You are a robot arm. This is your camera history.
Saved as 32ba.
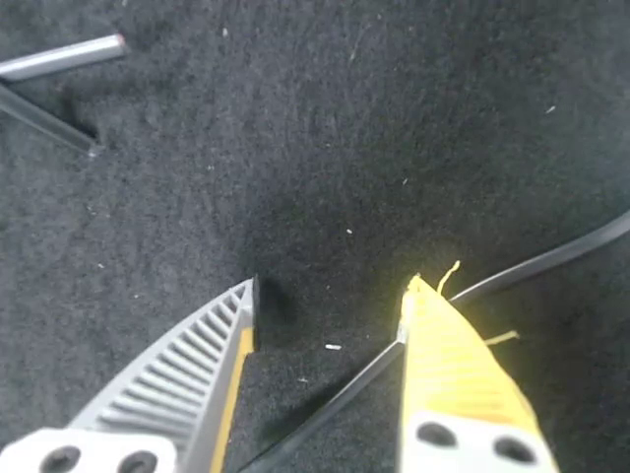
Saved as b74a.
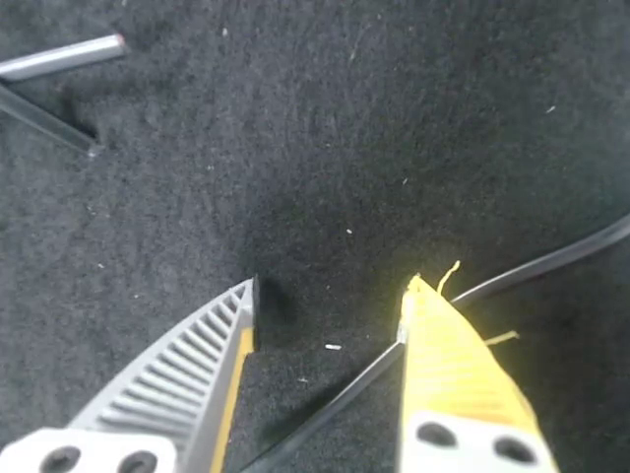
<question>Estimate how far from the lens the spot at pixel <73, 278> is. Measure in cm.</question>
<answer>12.2 cm</answer>
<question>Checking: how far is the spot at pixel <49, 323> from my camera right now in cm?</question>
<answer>12.4 cm</answer>
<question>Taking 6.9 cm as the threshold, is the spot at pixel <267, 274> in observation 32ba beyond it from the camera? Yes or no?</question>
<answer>yes</answer>
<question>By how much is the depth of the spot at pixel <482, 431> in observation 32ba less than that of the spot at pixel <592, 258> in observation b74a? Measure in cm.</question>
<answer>5.5 cm</answer>
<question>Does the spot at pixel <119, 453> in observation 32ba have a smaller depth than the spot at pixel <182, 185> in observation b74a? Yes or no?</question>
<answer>yes</answer>
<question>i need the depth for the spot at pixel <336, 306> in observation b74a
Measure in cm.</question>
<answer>12.5 cm</answer>
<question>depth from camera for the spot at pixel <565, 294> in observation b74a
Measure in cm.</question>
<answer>12.7 cm</answer>
